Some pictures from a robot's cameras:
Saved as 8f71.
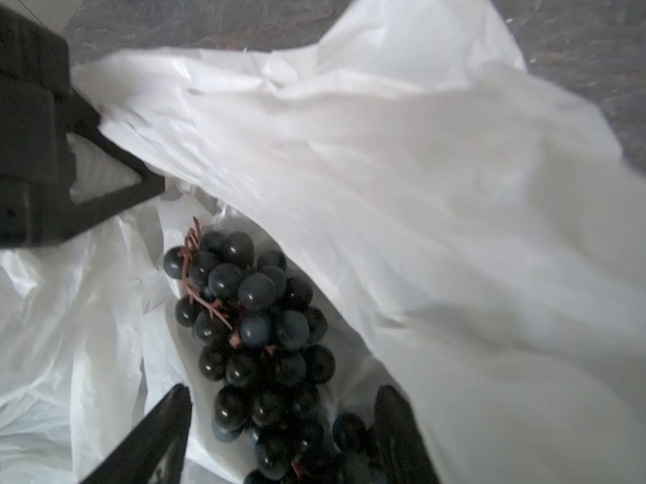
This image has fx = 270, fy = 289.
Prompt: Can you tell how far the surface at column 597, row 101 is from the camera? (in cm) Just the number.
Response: 19.5

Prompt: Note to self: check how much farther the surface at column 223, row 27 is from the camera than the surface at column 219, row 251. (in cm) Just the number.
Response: 13.2

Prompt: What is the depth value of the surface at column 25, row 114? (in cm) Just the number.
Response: 6.5

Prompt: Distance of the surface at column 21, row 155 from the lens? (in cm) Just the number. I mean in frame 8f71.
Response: 6.5

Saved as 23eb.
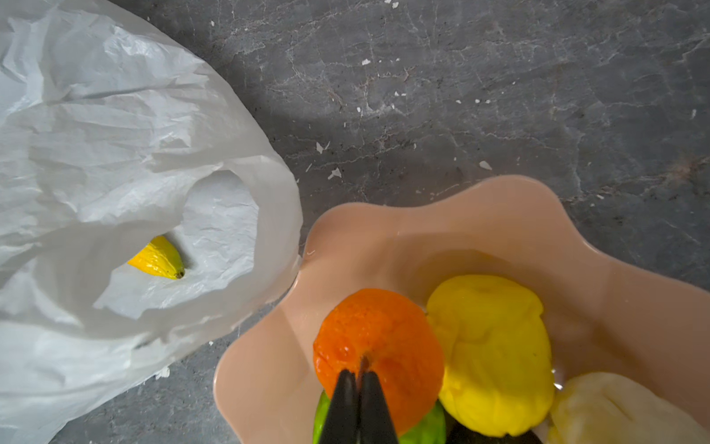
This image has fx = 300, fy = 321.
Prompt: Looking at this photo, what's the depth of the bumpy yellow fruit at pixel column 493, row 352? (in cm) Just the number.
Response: 13.6

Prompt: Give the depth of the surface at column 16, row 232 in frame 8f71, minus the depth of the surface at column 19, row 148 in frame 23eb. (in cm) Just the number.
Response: -8.9

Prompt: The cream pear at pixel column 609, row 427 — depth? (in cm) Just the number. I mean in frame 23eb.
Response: 11.7

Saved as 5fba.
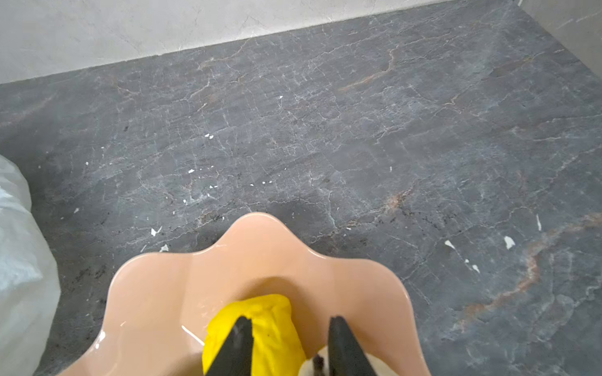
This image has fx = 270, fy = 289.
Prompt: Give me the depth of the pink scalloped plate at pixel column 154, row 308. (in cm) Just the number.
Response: 20.2

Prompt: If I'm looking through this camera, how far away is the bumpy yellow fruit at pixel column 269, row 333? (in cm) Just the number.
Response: 16.4

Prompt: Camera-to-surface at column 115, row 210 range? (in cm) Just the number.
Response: 30.6

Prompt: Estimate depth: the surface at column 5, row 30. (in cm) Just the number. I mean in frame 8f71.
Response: 6.2

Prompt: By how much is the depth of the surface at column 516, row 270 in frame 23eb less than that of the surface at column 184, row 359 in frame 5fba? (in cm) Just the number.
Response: 3.7

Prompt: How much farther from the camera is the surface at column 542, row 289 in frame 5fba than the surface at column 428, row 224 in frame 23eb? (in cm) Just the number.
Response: 4.8

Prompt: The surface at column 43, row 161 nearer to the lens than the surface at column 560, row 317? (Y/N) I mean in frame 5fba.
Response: N

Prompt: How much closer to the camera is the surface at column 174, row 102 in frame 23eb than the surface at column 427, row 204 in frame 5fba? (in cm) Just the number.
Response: 7.3

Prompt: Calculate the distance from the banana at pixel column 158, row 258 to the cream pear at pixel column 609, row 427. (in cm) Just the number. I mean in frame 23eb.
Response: 27.8

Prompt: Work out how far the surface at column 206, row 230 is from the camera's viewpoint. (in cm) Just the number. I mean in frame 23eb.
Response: 25.0

